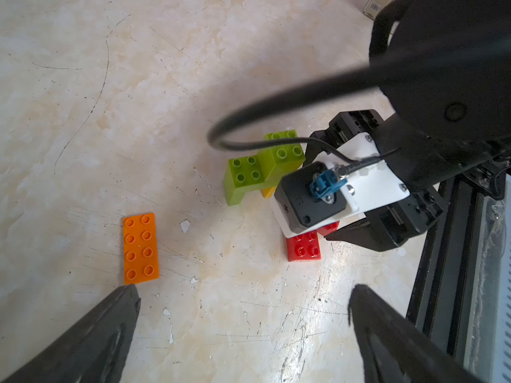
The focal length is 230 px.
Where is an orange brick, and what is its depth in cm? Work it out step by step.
Location: (139, 238)
Edge pixels: (123, 249), (156, 247)
Span in the image = √((156 - 123)² + (249 - 247)²) = 33 px
Real span ≈ 3.2 cm
Depth = focal length × real span / span in the image = 230 × 3.2 / 33 = 22.3 cm
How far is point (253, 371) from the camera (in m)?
0.218
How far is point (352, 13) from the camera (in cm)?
51.0
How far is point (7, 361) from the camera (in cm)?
19.3
